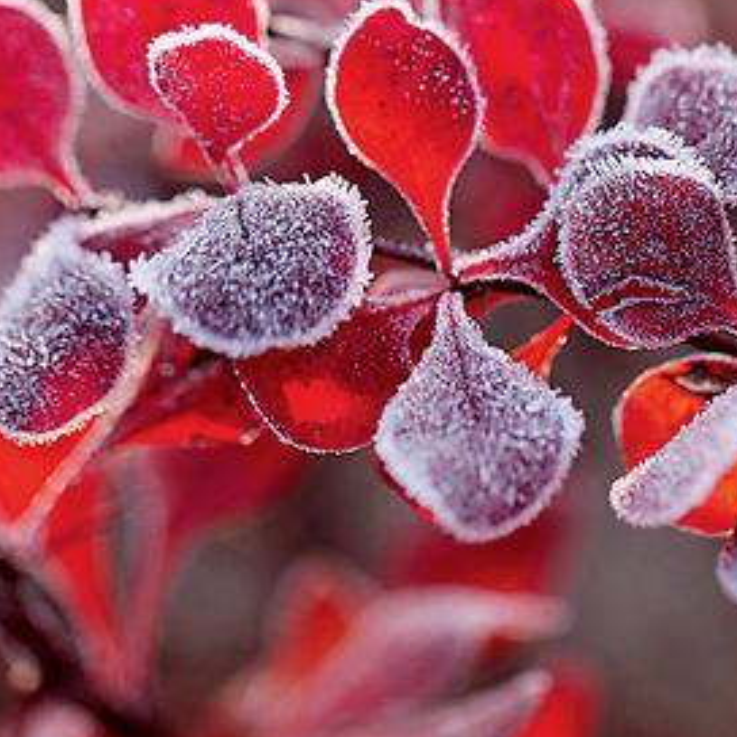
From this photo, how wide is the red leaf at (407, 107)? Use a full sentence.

The span of the red leaf at (407, 107) from edge to edge is 11 millimeters.

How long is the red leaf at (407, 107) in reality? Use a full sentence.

The true length of the red leaf at (407, 107), not its pixel size, is 20 millimeters.

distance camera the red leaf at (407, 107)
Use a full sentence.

The distance from the camera to the red leaf at (407, 107) is 205 millimeters.

